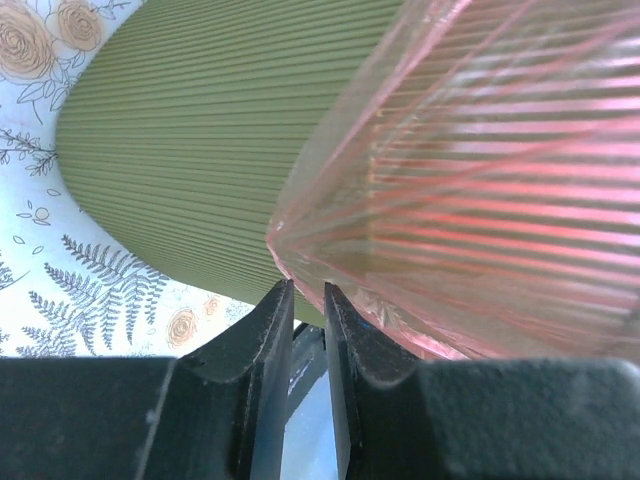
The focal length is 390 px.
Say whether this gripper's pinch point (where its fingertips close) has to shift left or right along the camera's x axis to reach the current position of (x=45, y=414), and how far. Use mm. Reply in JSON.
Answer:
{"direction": "left", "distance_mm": 20}

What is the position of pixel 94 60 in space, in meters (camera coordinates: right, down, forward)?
(-0.131, -0.110, 0.233)

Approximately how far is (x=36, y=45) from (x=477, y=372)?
0.273 meters

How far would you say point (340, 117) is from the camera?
125mm

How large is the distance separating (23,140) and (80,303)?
0.348 ft

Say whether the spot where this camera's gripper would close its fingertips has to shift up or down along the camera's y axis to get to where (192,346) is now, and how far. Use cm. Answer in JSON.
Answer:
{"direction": "down", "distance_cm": 7.8}

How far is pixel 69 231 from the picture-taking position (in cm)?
24.5

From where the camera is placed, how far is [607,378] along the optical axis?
0.033 metres

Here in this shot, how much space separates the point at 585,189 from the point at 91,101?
0.767 feet

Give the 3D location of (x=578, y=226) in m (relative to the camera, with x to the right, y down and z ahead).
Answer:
(0.073, -0.005, 0.106)

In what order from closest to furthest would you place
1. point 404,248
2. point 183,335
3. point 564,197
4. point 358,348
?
point 358,348, point 564,197, point 404,248, point 183,335

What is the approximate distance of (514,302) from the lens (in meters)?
0.119

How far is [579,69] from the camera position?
101mm

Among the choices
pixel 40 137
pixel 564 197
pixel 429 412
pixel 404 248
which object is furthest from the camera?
pixel 40 137

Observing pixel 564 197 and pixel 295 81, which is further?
pixel 295 81

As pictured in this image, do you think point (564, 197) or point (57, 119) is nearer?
point (564, 197)

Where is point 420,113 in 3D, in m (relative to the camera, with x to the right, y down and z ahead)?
(0.032, -0.038, 0.115)

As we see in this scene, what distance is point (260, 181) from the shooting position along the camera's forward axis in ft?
0.510

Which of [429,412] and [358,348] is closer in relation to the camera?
[429,412]

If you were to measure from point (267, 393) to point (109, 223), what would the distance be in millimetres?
218

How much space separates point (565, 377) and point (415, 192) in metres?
0.091

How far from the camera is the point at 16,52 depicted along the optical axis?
0.206 meters

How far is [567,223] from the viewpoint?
0.107m

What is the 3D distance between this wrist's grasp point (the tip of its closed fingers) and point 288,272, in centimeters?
1.1

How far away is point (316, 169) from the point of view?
13.1 cm

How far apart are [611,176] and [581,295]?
0.034 meters

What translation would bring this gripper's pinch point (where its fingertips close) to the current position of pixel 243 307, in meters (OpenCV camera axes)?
(-0.075, 0.053, 0.287)
